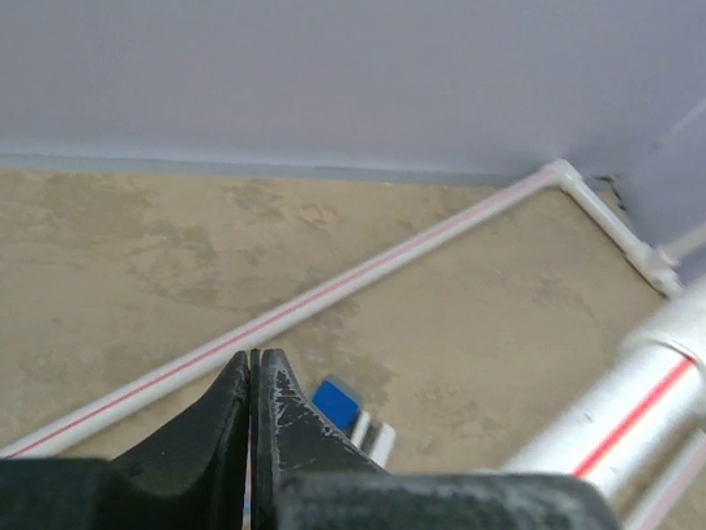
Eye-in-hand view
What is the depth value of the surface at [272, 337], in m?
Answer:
0.576 meters
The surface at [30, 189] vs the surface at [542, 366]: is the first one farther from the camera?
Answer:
no
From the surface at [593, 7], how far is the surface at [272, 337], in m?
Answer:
0.492 meters
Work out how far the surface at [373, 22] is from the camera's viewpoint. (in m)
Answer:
0.568 meters
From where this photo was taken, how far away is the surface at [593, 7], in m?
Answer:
0.630 meters
